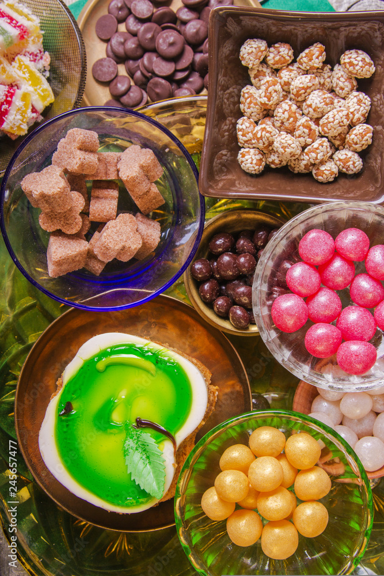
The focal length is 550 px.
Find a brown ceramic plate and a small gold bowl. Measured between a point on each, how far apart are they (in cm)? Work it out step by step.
Brown ceramic plate: at (136, 323), depth ≈ 40.2 cm
Small gold bowl: at (203, 252), depth ≈ 39.4 cm
Gap across the image ≈ 7.2 cm
Depth gap = 40.2 - 39.4 = 0.8 cm
Total distance = √(gap across the image² + depth gap²) = √(7.2² + 0.8²) = 7.2 cm
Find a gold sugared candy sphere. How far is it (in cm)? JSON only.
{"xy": [244, 527], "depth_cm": 32.6}
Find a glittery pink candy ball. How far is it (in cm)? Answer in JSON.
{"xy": [289, 313], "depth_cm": 33.4}
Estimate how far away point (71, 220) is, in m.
0.364
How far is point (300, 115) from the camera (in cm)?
36.0
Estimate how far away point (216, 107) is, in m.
0.361
